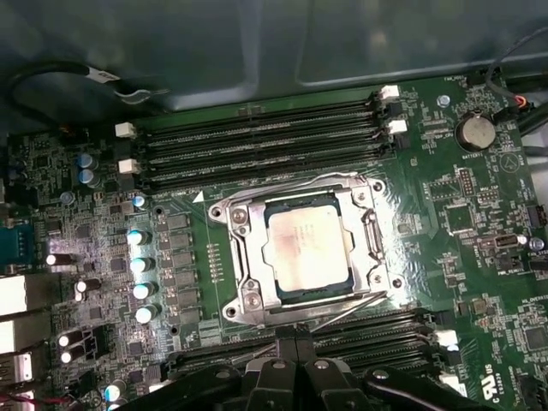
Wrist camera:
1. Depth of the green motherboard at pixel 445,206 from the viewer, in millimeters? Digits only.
199
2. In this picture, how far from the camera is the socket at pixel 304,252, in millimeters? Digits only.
184
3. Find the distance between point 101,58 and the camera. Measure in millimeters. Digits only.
147
